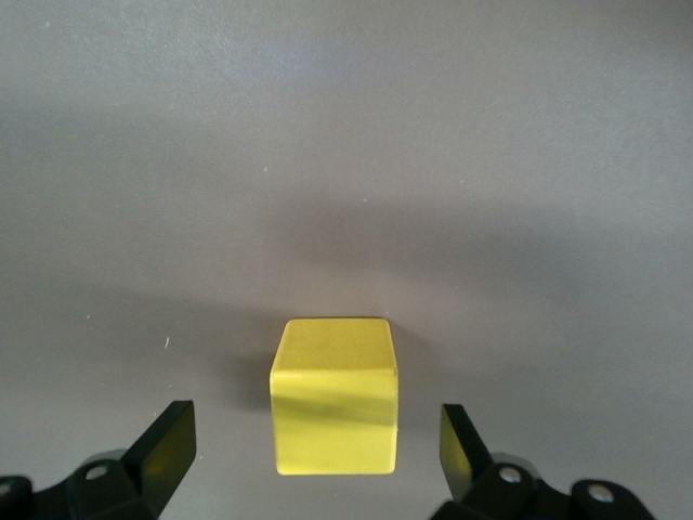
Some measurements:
Query: Is point [181, 342] set back farther from the camera than the block at pixel [335, 394]? (Y/N)
Result: Y
Query: Compute the depth of point [166, 287] in camera coordinates. I need it in centimeters.
Result: Roughly 20.4cm
Query: Quick one: depth of point [367, 231]? I need it in centimeters.
Result: Roughly 19.5cm
Query: Find the depth of point [613, 161]. I need it in centimeters.
Result: Roughly 18.6cm
Query: Please verify whether the lens is less than 10cm from point [652, 193]. (Y/N)
Result: N
Query: Distance between point [421, 107] and the block at pixel [335, 394] please
I need it in centimeters.
Result: Roughly 12.5cm
Query: how far point [652, 193] from point [613, 161]
I need it in centimeters.
Result: Roughly 2.5cm
